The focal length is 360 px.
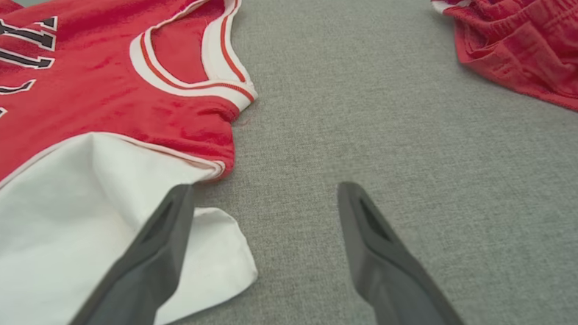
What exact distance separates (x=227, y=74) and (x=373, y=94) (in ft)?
0.306

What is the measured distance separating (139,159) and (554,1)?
0.241 m

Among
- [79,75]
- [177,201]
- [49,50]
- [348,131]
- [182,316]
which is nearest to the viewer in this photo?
[177,201]

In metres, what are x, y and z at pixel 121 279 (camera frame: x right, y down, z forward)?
(-0.033, 0.023, 0.069)

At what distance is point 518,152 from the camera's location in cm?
20.5

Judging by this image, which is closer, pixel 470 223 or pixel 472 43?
pixel 470 223

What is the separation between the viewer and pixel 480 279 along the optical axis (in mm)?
157

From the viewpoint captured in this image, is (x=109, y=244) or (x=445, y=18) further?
(x=445, y=18)

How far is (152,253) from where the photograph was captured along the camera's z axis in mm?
76

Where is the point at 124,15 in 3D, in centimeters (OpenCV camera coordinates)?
(-13.8, -12.3, 29.1)

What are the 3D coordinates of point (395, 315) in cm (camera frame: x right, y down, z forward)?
(2.1, 3.0, 7.3)

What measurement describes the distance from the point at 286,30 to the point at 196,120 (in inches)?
5.57

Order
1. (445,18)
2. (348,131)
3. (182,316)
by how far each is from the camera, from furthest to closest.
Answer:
1. (445,18)
2. (348,131)
3. (182,316)

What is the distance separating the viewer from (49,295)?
0.436 feet

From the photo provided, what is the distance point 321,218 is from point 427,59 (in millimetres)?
160

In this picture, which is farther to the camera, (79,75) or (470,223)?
(79,75)

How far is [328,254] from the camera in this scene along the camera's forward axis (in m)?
0.160

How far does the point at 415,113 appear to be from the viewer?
223 mm

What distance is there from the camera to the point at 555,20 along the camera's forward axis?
8.59 inches

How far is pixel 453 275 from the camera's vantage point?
0.515 ft

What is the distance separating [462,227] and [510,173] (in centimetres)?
4.8

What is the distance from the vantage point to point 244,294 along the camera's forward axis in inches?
5.78

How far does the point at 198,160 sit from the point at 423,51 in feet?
0.646
